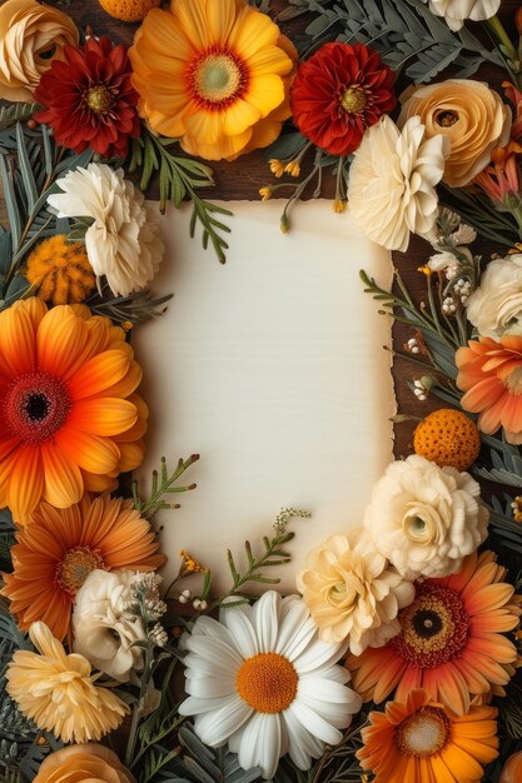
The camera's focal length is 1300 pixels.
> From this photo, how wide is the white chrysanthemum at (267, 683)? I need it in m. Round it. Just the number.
0.09
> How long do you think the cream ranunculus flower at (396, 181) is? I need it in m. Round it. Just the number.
0.06
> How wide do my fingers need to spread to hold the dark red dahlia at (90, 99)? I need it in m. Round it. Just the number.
0.06
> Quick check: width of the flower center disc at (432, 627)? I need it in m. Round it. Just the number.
0.04
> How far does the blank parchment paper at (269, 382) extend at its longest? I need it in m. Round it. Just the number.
0.20
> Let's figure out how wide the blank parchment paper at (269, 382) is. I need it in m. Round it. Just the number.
0.13
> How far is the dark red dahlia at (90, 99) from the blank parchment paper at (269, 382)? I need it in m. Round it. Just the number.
0.17
